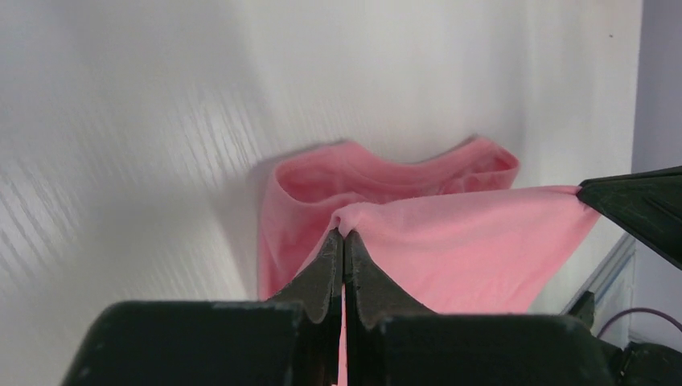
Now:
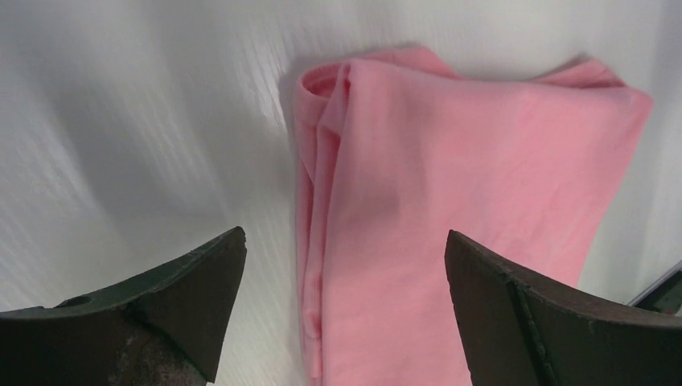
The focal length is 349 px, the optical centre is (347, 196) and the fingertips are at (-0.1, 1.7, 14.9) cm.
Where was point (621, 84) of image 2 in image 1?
[504, 152]
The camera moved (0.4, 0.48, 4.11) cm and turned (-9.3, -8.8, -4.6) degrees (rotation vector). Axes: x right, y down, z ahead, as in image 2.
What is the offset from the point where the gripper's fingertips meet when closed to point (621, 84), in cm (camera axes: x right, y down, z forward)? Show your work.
Match in image 1: (504, 152)
Lens distortion: small, but the point shifts too little to triangulate reliably
Depth ≈ 24.7 cm
Right of the camera ≈ 19.7 cm
Down from the camera ≈ -8.0 cm
From the fingertips = (right, down, depth) - fingertips = (19.7, -8.0, 24.7) - (-0.1, 1.7, 14.9) = (19.8, -9.7, 9.8) cm
Between the fingers? no
